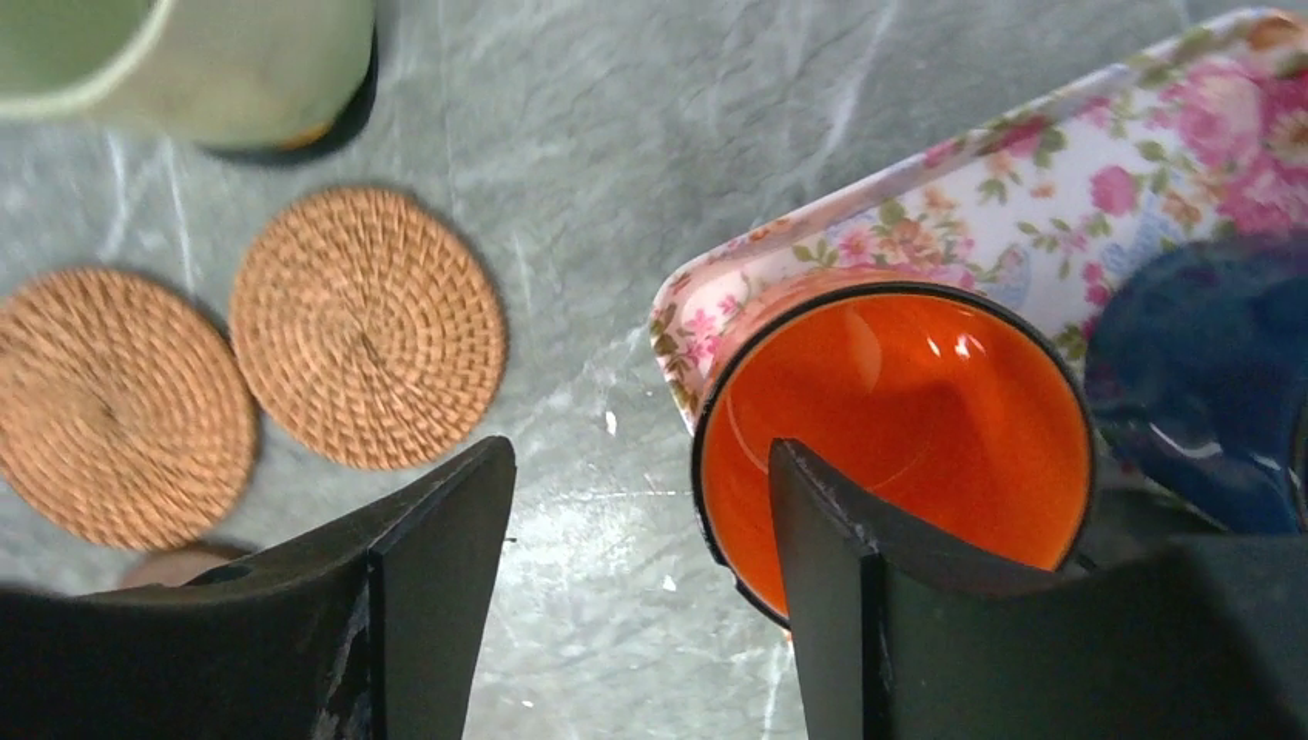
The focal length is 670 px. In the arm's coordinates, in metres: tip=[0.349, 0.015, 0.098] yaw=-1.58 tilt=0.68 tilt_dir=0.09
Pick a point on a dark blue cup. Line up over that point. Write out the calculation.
Dark blue cup: at (1203, 370)
Spot straight below the gripper: (667, 382)
Offset right in the image ≈ 0.141 m
Offset up in the image ≈ 0.013 m
Image right, in the arm's axes = (cos(yaw), sin(yaw)) = (cos(-1.58), sin(-1.58)) = (-0.009, -1.000)
Image up, in the arm's axes = (-sin(yaw), cos(yaw)) = (1.000, -0.009)
Move = offset right × image right + offset up × image up = 0.141 × (-0.009, -1.000) + 0.013 × (1.000, -0.009) = (0.012, -0.141) m
New position = tip + move = (0.349, 0.015) + (0.012, -0.141) = (0.361, -0.126) m
Distance to move = √(0.012² + (-0.141)²) = 0.142 m
Lined up to begin with (within 0.02 m)? 0.142 ≥ 0.02, so no
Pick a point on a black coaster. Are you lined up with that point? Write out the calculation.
Black coaster: at (347, 125)
Spot straight below the gripper: (667, 382)
Offset right in the image ≈ -0.110 m
Offset up in the image ≈ 0.084 m
Image right, in the arm's axes = (cos(yaw), sin(yaw)) = (cos(-1.58), sin(-1.58)) = (-0.009, -1.000)
Image up, in the arm's axes = (-sin(yaw), cos(yaw)) = (1.000, -0.009)
Move = offset right × image right + offset up × image up = -0.110 × (-0.009, -1.000) + 0.084 × (1.000, -0.009) = (0.085, 0.109) m
New position = tip + move = (0.349, 0.015) + (0.085, 0.109) = (0.434, 0.124) m
Distance to move = √(0.085² + 0.109²) = 0.138 m
Lined up (within 0.02 m)? 0.138 ≥ 0.02, so no
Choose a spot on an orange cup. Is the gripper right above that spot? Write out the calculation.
Orange cup: at (910, 415)
Spot straight below the gripper: (667, 382)
Offset right in the image ≈ 0.077 m
Offset up in the image ≈ -0.009 m
Image right, in the arm's axes = (cos(yaw), sin(yaw)) = (cos(-1.58), sin(-1.58)) = (-0.009, -1.000)
Image up, in the arm's axes = (-sin(yaw), cos(yaw)) = (1.000, -0.009)
Move = offset right × image right + offset up × image up = 0.077 × (-0.009, -1.000) + (-0.009) × (1.000, -0.009) = (-0.010, -0.077) m
New position = tip + move = (0.349, 0.015) + (-0.010, -0.077) = (0.339, -0.062) m
Distance to move = √((-0.010)² + (-0.077)²) = 0.078 m
Lined up (within 0.02 m)? 0.078 ≥ 0.02, so no
